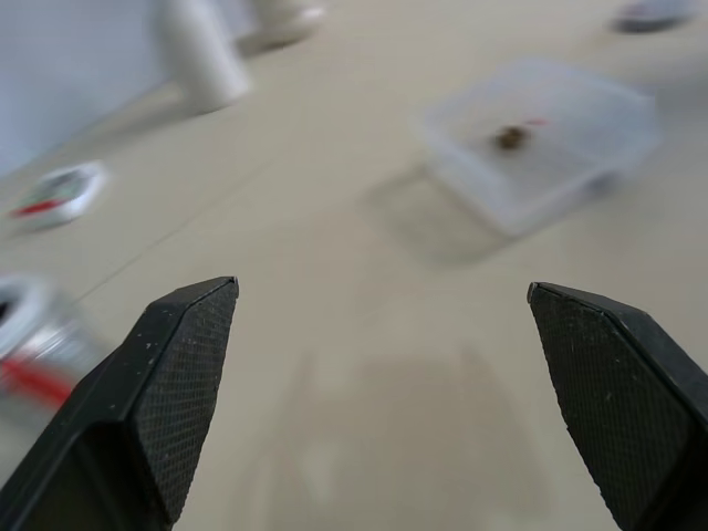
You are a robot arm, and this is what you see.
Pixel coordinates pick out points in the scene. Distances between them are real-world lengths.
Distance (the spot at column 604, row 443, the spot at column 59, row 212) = 0.55 meters
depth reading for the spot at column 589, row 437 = 0.08 meters
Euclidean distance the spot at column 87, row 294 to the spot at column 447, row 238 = 0.30 meters
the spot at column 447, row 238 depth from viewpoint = 0.27 meters
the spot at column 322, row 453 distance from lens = 0.19 meters
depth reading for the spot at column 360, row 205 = 0.32 meters
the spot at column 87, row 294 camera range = 0.36 meters
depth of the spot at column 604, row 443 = 0.07 meters
